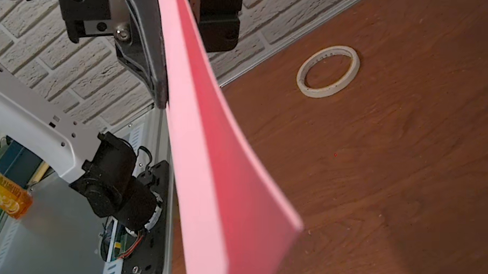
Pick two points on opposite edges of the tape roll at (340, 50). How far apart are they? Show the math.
Physical size ≈ 9.2 cm
Edge pixels: (299, 88), (357, 55)
Size in the image = √((357 − 299)² + (88 − 55)²) = 67 px
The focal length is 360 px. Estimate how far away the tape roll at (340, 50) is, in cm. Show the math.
Depth = focal length × physical size / size in the image = 360 × 9.2 / 67 = 49.4 cm
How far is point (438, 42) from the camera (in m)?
0.448
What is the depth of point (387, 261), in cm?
32.4
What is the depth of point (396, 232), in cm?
33.5
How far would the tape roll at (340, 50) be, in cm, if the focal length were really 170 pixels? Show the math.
Depth = focal length × physical size / size in the image = 170 × 9.2 / 67 = 23.3 cm
